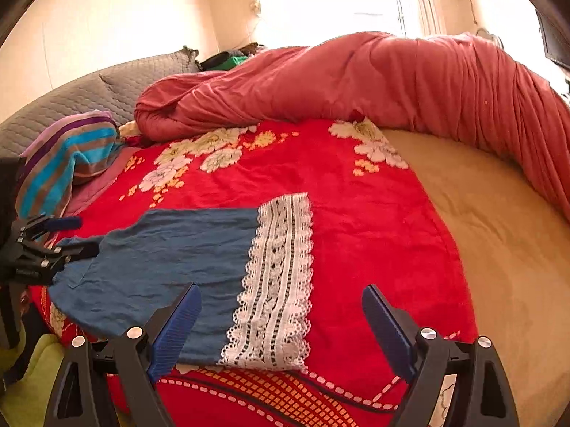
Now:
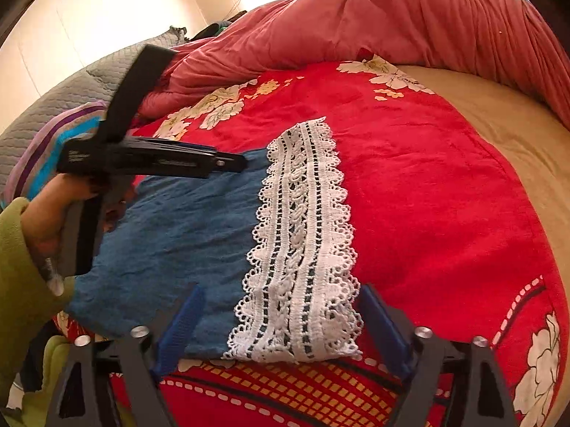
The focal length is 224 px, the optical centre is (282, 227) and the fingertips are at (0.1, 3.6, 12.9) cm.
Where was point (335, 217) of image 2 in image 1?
[300, 280]
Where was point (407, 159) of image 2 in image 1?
[365, 237]
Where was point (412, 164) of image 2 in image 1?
[367, 241]
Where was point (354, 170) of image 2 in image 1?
[322, 242]
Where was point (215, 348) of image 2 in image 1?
[212, 357]
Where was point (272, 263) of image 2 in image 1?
[254, 305]
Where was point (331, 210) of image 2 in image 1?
[298, 274]
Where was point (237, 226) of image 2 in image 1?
[231, 274]
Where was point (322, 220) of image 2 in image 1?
[291, 281]
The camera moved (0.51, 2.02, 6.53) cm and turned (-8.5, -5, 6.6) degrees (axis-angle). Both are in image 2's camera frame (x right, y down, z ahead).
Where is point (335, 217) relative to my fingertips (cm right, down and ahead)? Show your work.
In image 1: (300, 280)
Lens distortion: small
With the camera's turn undone = (300, 280) rotated by (8.5, 5, -6.6) degrees = (323, 243)
Disparity in y = 243 - 217 = 26 px
Pixels from centre = 243 - 227 = 16 px
Depth = (focal length · move down - pixels from centre · move ahead) / disparity = (224 · 2.02 - 16 · 6.53) / 26 = (452.48 - 104.48) / 26 = 348 / 26 = 13.4 cm
Right of the camera = (x - centre x) · depth / focal length = (335 - 282) · 13.4 / 224 = 3.2 cm
Down from the camera = (y - centre y) · depth / focal length = (217 - 227) · 13.4 / 224 = -0.6 cm
Offset = (right, down, depth) - fingertips = (3.2, -0.6, 13.4) - (0.1, 3.6, 12.9) = (3.1, -4.2, 0.5) cm
Would closing now pinch that exact spot? no
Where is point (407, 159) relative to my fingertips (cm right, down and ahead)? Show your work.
In image 1: (365, 237)
Lens distortion: too large to triangulate
Depth ≈ 15.5 cm
Right of the camera ≈ 10.2 cm
Down from the camera ≈ -5.5 cm
Offset = (right, down, depth) - fingertips = (10.2, -5.5, 15.5) - (0.1, 3.6, 12.9) = (10.1, -9.1, 2.6) cm
Would closing now pinch that exact spot? no
